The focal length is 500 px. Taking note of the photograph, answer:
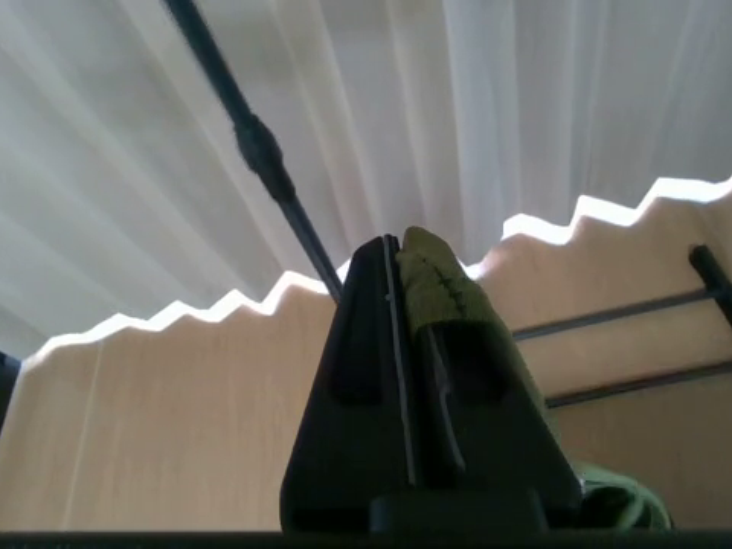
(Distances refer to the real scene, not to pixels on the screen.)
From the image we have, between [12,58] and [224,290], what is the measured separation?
2.301ft

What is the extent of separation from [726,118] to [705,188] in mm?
213

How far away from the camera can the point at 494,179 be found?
1117mm

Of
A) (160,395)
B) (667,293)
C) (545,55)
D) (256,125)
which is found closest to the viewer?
(256,125)

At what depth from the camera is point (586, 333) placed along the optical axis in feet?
3.694

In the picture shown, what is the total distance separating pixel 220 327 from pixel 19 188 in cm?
58.0

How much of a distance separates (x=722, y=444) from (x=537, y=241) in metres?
0.581

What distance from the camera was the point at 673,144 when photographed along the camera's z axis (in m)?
1.111

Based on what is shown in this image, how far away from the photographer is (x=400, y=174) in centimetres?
108.7

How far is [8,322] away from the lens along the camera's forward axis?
1.353 meters

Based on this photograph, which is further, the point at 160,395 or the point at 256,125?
the point at 160,395

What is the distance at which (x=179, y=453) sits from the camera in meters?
1.207

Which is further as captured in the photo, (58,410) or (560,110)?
(58,410)

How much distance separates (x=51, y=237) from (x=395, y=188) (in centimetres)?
77.8

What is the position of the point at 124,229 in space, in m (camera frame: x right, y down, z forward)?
(-0.544, -0.101, 1.111)

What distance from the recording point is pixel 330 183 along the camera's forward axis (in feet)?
3.612

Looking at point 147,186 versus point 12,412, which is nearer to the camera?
point 147,186

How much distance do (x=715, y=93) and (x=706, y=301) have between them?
1.420 feet

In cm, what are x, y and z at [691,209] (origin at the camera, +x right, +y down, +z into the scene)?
(79.5, -15.9, 123.4)

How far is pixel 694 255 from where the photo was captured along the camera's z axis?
1.155 meters

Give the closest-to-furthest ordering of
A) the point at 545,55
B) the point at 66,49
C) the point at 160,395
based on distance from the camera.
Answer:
the point at 66,49, the point at 545,55, the point at 160,395

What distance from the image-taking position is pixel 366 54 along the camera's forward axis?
2.757 feet

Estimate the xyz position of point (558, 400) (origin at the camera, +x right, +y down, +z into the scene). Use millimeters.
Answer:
(399, 262, 1052)
